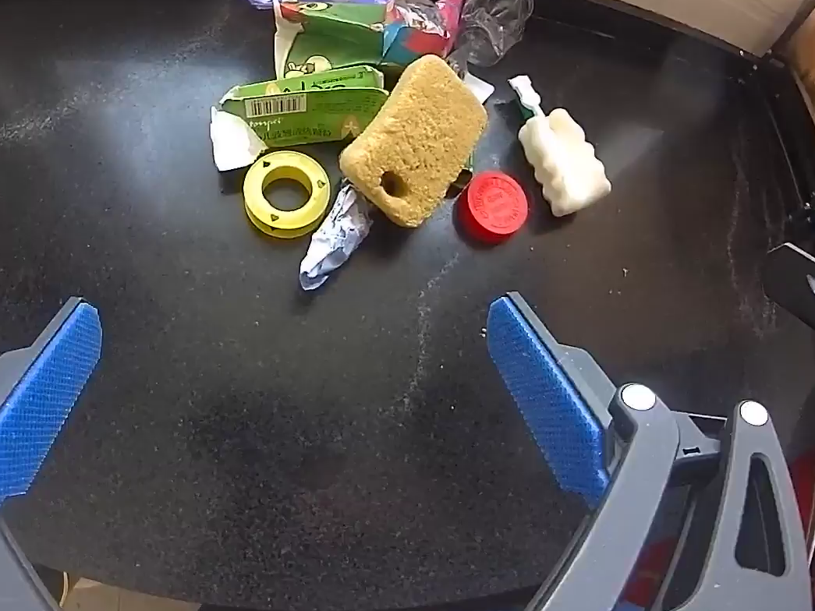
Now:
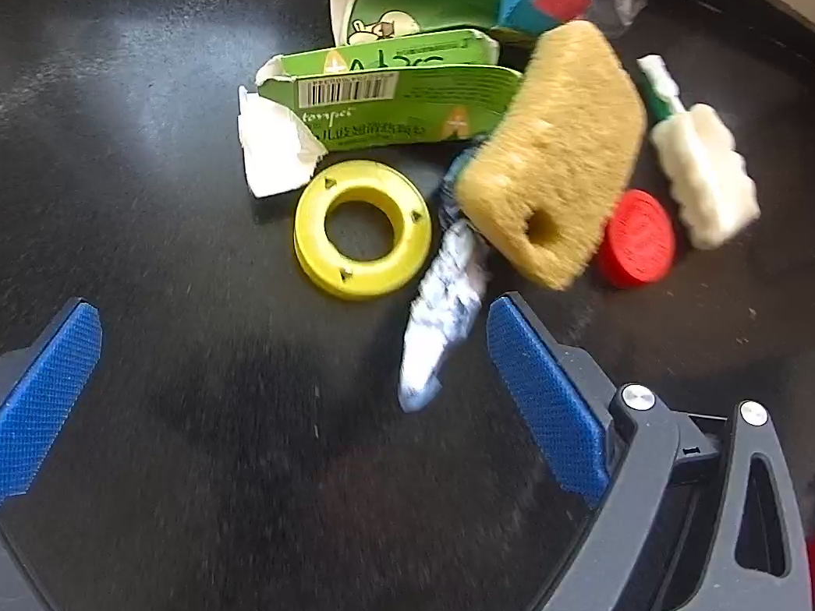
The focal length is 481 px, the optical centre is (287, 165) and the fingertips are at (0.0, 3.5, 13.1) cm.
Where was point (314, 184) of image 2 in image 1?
[256, 164]
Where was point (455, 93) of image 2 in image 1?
[347, 107]
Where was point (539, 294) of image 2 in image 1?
[405, 233]
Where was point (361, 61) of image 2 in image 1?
[289, 89]
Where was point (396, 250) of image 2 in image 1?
[308, 203]
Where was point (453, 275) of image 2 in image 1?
[339, 215]
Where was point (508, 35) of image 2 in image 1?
[391, 68]
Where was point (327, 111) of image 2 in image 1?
[265, 120]
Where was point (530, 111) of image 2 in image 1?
[385, 112]
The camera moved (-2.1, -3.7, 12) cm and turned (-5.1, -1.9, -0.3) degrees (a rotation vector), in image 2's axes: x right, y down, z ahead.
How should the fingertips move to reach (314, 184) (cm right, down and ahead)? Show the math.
In image 1: (256, 164)
Lens distortion: small
Corrected for the turn = (256, 164) rotated by (5.1, 1.9, 0.3) degrees = (272, 121)
Parallax in y = 121 − 184 = -63 px
Pixels from centre = 121 − 165 = -44 px
Depth = (focal length × move down − pixels from centre × move ahead) ÷ parallax = (481 × (-3.7) − (-44) × 12) ÷ (-63) = (-1779.7 − (-528)) ÷ (-63) = -1251.7 ÷ (-63) = 19.9 cm
Right of the camera = (x − centre x) × depth ÷ focal length = (314 − 287) × 19.9 ÷ 481 = 1.1 cm
Down from the camera = (y − centre y) × depth ÷ focal length = (184 − 165) × 19.9 ÷ 481 = 0.8 cm
From the fingertips = (right, down, depth) − fingertips = (1.1, 0.8, 19.9) − (0.0, 3.5, 13.1) = (1.1, -2.7, 6.8) cm
Between the fingers? no
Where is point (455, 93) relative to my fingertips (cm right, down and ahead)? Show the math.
In image 1: (347, 107)
Lens distortion: too large to triangulate
Depth ≈ 19.8 cm
Right of the camera ≈ 7.3 cm
Down from the camera ≈ -3.1 cm
From the fingertips = (right, down, depth) − fingertips = (7.3, -3.1, 19.8) − (0.0, 3.5, 13.1) = (7.3, -6.6, 6.7) cm
Between the fingers? no
